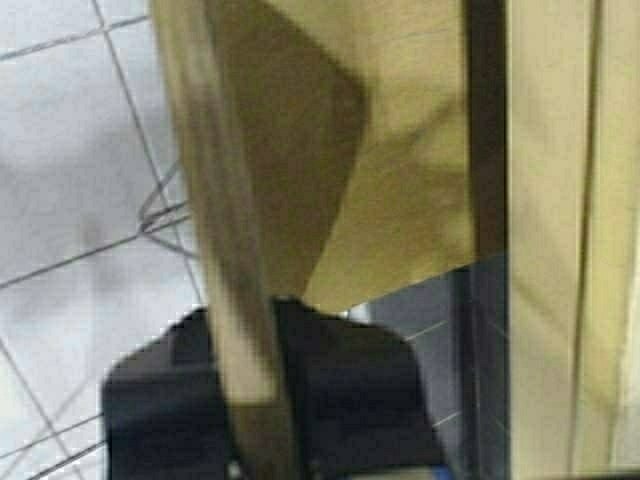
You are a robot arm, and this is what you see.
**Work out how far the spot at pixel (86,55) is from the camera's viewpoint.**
74.5 cm

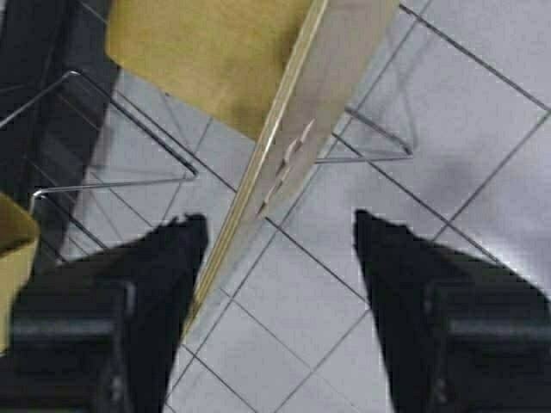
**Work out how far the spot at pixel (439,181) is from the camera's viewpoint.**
105.2 cm

